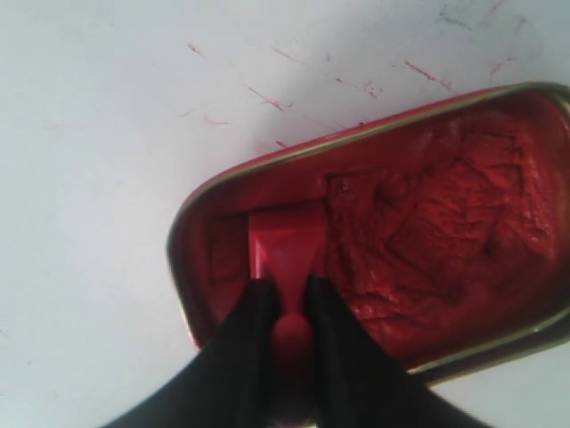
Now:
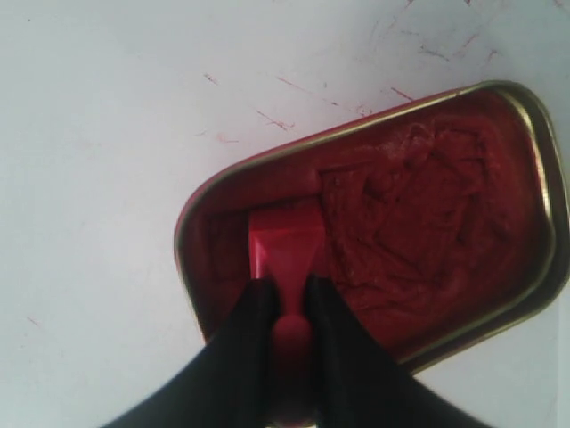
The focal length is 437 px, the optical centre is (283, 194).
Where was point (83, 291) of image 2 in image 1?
[49, 316]
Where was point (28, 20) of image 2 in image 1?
out of view
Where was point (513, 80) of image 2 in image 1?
[554, 75]
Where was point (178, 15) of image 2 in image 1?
out of view
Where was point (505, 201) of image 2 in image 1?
[544, 217]
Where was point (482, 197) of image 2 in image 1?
[517, 213]
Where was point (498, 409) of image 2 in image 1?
out of view
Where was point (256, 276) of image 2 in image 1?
on the gripper
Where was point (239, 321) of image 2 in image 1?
on the gripper
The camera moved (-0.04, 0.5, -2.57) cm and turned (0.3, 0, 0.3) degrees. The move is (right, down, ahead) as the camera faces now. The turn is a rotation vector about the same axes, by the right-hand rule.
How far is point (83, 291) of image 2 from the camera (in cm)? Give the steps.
In image 1: (49, 316)
Lens distortion: small
Without the rotation = (49, 316) rotated by (-0.3, 0, -0.3) degrees = (49, 320)
Disparity in x = 49 − 83 = -34 px
Pixels from centre = 49 − 283 = -234 px
Depth = (focal length × move right − pixels from centre × move ahead) / disparity = (437 × (-0.04) − (-234) × (-2.57)) / (-34) = (-17.48 − 601.38) / (-34) = -618.86 / (-34) = 18.2 cm
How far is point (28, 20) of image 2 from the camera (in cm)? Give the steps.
In image 1: out of view, so can't triangulate
Depth ≈ 16.9 cm
